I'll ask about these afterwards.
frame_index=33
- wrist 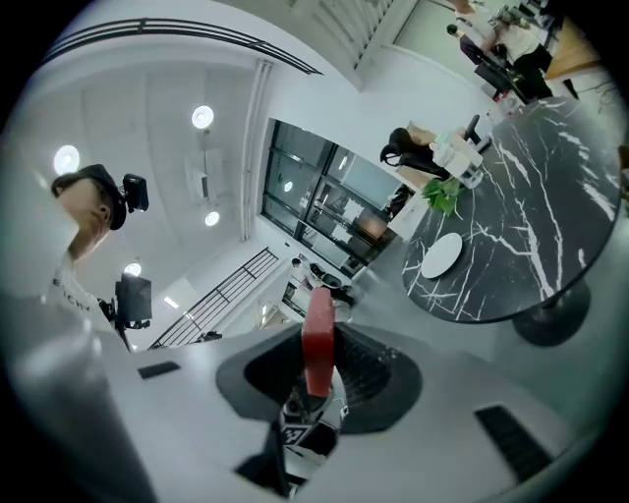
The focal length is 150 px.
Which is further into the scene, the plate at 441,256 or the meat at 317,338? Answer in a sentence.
The plate sits farther back.

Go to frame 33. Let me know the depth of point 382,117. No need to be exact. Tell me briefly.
Somewhere near 2.1 metres.

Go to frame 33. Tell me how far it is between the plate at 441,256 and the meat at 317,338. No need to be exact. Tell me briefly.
Close to 0.4 metres.

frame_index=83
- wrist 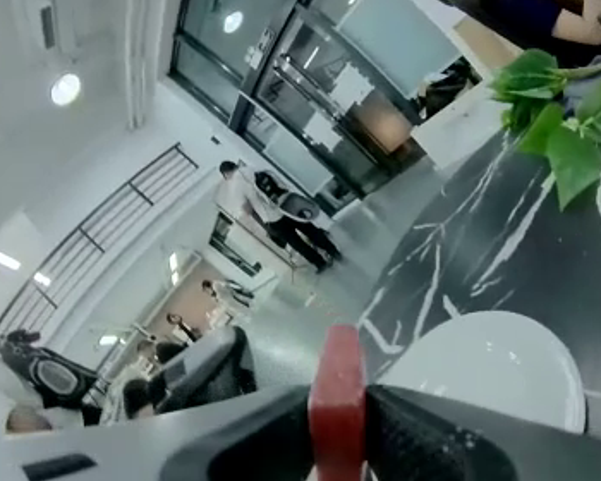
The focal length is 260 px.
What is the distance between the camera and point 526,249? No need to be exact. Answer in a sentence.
It's 0.2 metres away.

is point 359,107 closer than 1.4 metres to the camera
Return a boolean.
False

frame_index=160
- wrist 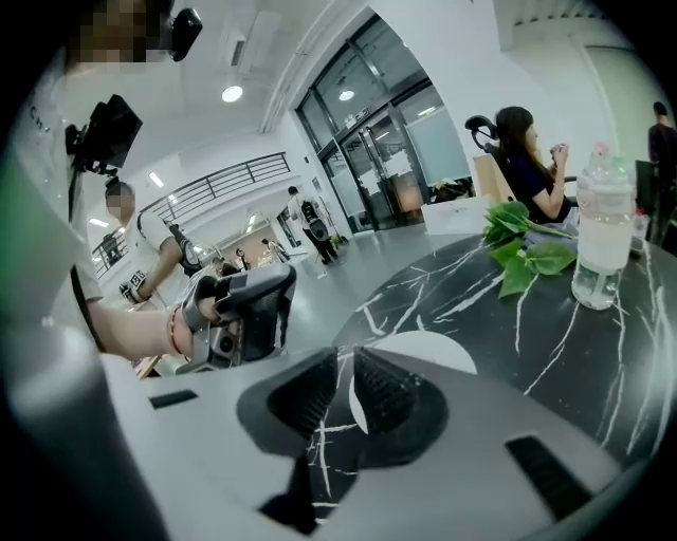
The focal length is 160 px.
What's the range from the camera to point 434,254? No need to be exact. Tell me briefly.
0.4 metres, roughly.

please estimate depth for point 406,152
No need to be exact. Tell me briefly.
Maybe 2.6 metres.

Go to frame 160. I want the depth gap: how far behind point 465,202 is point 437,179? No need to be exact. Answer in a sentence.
My estimate is 0.7 metres.

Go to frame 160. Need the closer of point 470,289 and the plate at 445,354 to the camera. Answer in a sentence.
The plate at 445,354 sits closer.

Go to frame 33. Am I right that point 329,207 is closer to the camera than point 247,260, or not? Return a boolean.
True

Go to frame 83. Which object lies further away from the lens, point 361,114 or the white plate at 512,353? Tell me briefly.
Point 361,114, by depth.

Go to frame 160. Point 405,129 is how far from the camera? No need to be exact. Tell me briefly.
2.3 metres from the camera.

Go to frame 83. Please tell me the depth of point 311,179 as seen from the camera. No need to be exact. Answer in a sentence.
I'd estimate 4.7 metres.

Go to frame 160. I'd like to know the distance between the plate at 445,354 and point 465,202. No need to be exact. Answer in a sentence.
The distance is about 2.5 metres.

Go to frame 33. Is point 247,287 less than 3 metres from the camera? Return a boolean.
False

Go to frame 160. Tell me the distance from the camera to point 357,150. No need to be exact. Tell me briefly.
Around 3.3 metres.

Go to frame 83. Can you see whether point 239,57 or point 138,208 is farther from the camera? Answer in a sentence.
Point 138,208 lies farther out.

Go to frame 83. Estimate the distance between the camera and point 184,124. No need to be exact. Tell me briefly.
Estimated at 4.8 metres.

